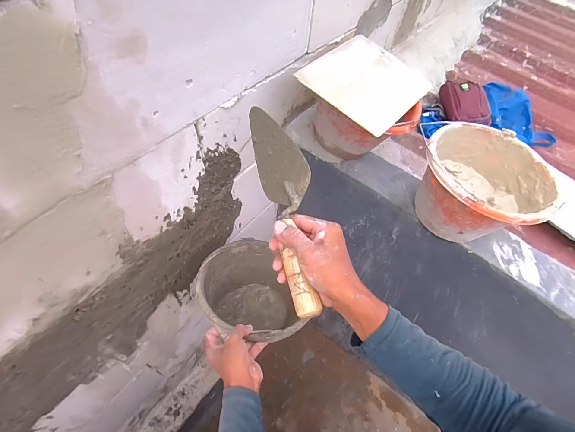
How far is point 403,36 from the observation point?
41.90 inches

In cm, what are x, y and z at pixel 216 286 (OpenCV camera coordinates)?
(-16.7, 16.5, 69.8)

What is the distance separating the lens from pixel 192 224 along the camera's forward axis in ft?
2.05

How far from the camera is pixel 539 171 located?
1.889ft

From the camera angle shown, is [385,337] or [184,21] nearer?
[385,337]

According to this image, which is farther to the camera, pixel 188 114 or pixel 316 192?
pixel 316 192

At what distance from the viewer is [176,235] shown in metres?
0.60

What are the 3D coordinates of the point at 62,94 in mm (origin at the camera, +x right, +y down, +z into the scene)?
(-235, -126, 310)

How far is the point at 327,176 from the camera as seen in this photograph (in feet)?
2.52

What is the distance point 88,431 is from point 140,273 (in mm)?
491

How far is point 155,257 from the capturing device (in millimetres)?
584

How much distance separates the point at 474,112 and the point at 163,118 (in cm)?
85.6

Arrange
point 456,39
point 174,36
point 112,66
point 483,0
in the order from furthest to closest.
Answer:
1. point 483,0
2. point 456,39
3. point 174,36
4. point 112,66

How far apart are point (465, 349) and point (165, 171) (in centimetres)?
91.6

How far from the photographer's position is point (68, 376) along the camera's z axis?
1.864 feet

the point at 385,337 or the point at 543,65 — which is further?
the point at 543,65

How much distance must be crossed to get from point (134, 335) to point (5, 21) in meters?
0.61

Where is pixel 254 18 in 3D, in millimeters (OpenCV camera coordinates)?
(-53, -318, 479)

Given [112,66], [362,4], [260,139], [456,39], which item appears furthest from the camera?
[456,39]

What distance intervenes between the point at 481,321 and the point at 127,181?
85.0cm

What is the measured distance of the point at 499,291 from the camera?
64.7cm

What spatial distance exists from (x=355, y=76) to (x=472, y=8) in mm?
1325

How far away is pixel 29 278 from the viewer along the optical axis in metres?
0.39
